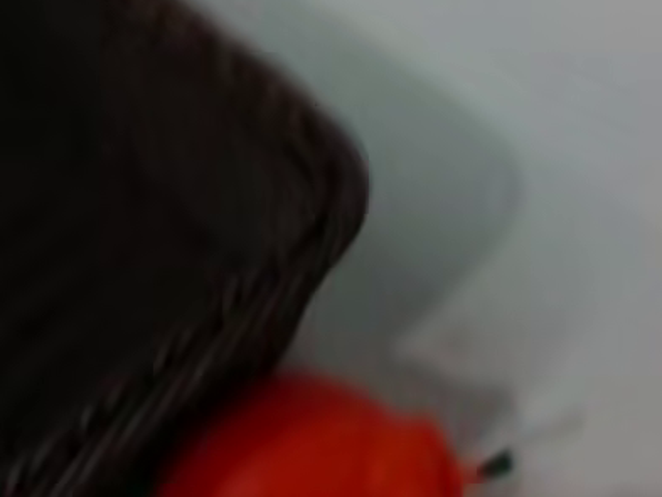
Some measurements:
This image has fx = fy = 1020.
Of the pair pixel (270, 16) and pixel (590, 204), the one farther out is pixel (270, 16).
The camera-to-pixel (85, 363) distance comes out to 328 mm.
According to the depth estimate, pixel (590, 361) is 317 mm from the camera.
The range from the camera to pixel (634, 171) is 351 mm.
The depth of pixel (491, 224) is 345 mm.
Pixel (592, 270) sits 333 mm from the camera.
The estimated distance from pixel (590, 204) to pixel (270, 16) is 145 mm.
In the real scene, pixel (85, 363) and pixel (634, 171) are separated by 195 mm, point to point.
